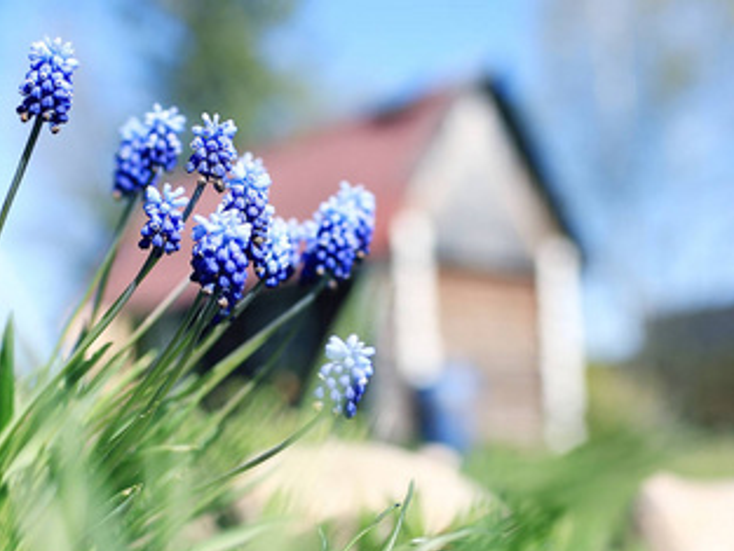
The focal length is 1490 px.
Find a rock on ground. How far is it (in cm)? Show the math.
Position in the image: (364, 484)
Edge pixels: (249, 481), (495, 500)
Size in the image = √((495 - 249)² + (500 - 481)²) = 247 px
Actual size ≈ 30.0 cm
Depth = focal length × actual size / size in the image = 1490 × 30.0 / 247 = 181.0 cm
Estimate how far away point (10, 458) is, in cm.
162.8
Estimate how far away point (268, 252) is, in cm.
161.3
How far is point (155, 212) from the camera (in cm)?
160.0
